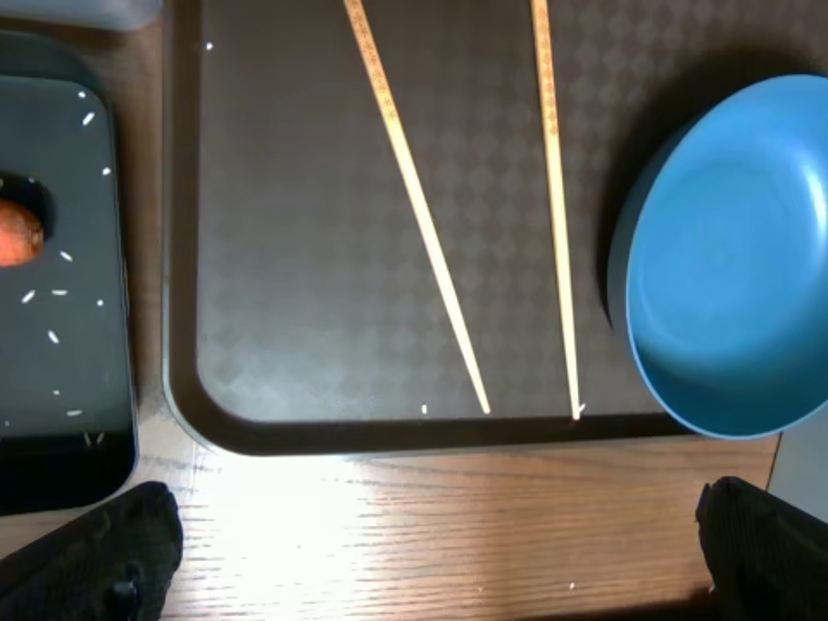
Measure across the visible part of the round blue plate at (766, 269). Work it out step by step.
Actual span ≈ 20.0 cm
Edges: (713, 434), (824, 78)
Span in the image = sqrt((824 - 713)^2 + (434 - 78)^2) = 373 px
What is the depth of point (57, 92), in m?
0.231
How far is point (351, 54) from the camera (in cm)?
26.1
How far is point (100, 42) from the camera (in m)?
0.234
